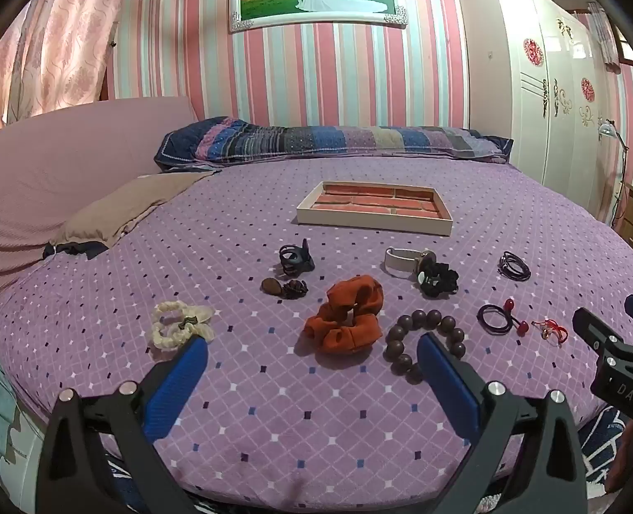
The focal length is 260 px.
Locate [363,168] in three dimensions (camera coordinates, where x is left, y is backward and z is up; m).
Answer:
(-0.200, -1.016, 0.371)

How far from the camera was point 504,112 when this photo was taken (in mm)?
1166

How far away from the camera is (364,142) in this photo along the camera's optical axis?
1.253 m

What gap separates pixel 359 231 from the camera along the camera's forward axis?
50.3 cm

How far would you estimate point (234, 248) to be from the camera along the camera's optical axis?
1.507 ft

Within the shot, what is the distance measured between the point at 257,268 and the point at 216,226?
9.29 inches

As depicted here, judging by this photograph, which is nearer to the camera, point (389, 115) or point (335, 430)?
point (335, 430)

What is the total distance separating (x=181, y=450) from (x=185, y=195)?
2.819 ft

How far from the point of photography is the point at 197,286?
1.188 ft

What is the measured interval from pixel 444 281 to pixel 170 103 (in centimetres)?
195.8

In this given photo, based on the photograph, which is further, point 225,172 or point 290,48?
point 290,48

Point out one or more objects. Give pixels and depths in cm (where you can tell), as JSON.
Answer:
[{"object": "white band", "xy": [401, 259]}, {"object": "black scrunchie", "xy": [437, 280], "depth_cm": 34.1}, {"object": "brown bead bracelet", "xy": [433, 318]}, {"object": "purple diamond-patterned blanket", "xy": [351, 422], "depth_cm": 20.1}, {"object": "orange scrunchie", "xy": [346, 319], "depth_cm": 28.1}, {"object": "shallow white tray", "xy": [374, 203], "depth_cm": 64.1}]

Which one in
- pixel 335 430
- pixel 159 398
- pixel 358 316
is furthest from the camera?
pixel 358 316

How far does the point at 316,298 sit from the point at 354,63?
6.346 ft

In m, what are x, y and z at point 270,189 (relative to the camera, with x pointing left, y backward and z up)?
(0.149, -0.808, 0.222)

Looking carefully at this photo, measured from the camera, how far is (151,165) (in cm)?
117.5

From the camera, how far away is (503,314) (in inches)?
10.86

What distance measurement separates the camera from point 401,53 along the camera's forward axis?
142.8 cm
